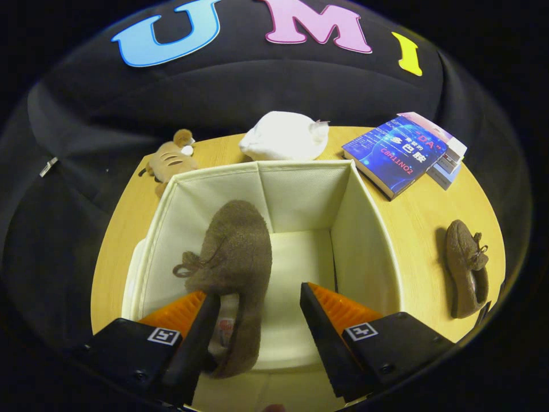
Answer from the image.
Is the storage box at x=363, y=229 in excess of 8 cm from the lens? Write 1 for yes and 0 for no.
1
Where along the depth axis is the tabletop at x=421, y=217, counting from the camera, in centimeters? No need to be exact.
31
Tell me how far into the scene the surface at x=406, y=296 sits, measured from the camera. Give it in centimeters. No need to be exact.
22
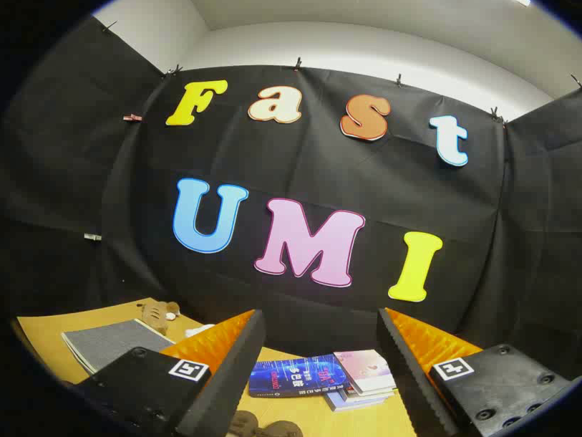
Is the surface at x=475, y=265 in excess of 200 cm from the lens? Write 1 for yes and 0 for no.
0
Where along the depth axis is the surface at x=160, y=129, counting from the camera, in centimeters? No need to be exact.
106
Tell me how far into the scene the surface at x=344, y=180 sits, measured from the camera. Give it in centimeters. No need to be exact.
86
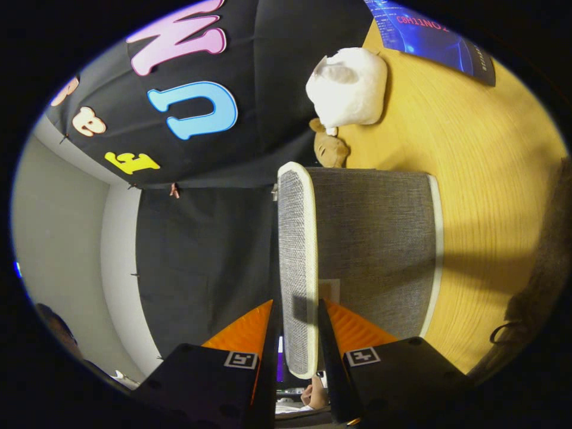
Is the white plush toy at x=350, y=86 in excess of 50 cm from the lens? Write 1 for yes and 0 for no.
0
Where along the depth axis is the small brown plush toy at x=330, y=149, counting from the camera, in centimeters? No need to be exact.
49
Tell me how far into the scene the surface at x=420, y=151 sits, measured from the camera. Give it in centimeters. No need to be exact.
20
